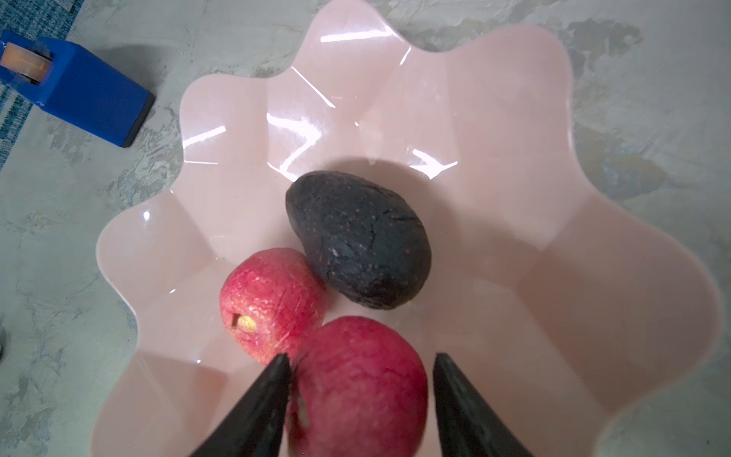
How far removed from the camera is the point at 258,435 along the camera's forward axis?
0.068 m

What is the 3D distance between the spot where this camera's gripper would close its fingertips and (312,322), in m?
0.042

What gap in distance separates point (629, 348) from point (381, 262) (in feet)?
0.282

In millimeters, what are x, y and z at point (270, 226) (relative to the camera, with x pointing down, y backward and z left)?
(1, -180, 64)

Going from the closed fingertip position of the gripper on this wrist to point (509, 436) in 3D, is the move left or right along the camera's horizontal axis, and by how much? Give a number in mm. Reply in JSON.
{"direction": "right", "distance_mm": 36}

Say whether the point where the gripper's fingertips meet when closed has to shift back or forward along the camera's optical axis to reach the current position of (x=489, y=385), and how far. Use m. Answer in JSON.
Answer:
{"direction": "forward", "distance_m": 0.018}

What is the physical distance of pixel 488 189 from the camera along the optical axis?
0.132m

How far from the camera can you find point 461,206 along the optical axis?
0.144m

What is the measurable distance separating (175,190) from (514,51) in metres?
0.195

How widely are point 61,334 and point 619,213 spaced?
41.1 cm

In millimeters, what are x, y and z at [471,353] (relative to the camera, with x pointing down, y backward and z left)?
(57, -123, -53)

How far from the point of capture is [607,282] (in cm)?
8.9

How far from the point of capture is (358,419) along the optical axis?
74 mm

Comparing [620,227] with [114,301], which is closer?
[620,227]

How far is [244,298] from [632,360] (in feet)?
0.482

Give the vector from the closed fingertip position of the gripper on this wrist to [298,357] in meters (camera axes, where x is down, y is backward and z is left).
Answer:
(-0.006, 0.002, 0.022)

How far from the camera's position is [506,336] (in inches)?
4.52

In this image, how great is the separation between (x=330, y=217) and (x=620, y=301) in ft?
0.362

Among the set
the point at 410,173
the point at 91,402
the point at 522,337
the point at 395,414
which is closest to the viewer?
the point at 395,414

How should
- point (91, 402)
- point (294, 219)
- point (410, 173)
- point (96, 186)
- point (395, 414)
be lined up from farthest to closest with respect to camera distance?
point (96, 186)
point (91, 402)
point (410, 173)
point (294, 219)
point (395, 414)

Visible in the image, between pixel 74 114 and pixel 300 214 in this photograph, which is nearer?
pixel 300 214

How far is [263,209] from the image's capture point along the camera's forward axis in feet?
0.591

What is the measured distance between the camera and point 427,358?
0.135 m

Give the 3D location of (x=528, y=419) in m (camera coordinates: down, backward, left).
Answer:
(0.069, -0.098, -0.064)

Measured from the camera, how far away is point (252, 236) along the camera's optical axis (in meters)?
0.177

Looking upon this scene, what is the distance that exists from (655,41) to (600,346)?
0.588 ft

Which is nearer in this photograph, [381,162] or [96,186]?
[381,162]
